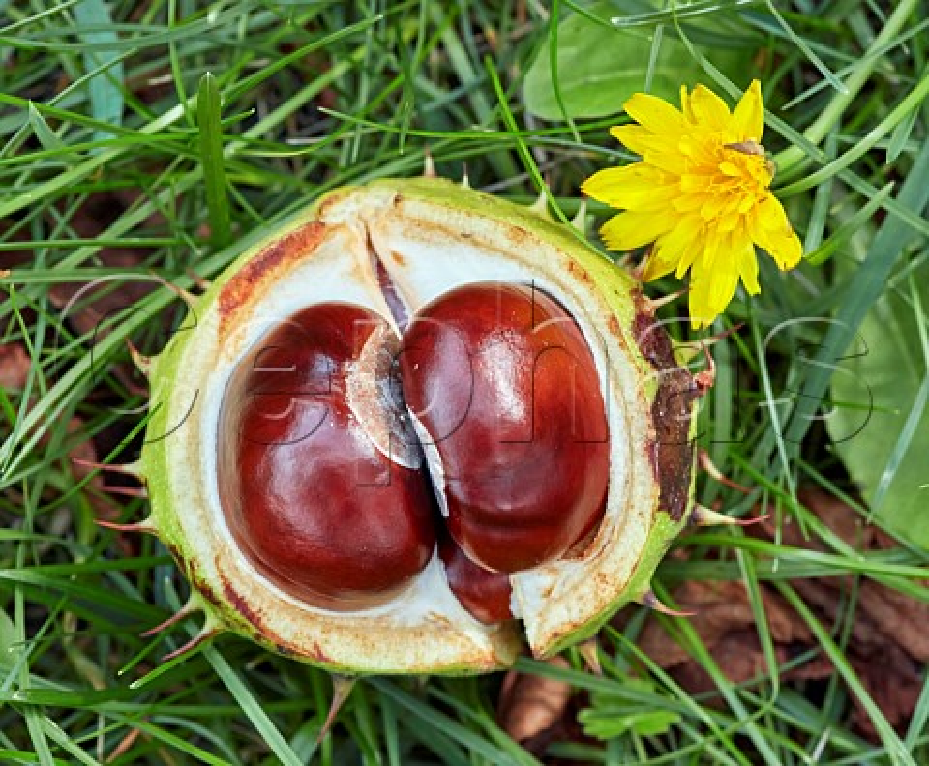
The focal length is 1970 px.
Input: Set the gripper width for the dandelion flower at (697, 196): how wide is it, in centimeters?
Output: Around 2.4 centimeters, I'd say.
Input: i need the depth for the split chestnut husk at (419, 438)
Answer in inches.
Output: It's 8.5 inches away.
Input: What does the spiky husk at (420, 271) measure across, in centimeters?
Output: 6.0 centimeters
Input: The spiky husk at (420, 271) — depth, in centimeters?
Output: Looks like 22.7 centimeters.
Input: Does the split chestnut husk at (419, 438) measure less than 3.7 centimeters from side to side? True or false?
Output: false
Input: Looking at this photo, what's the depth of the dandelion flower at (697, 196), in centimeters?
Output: The depth is 22.0 centimeters.
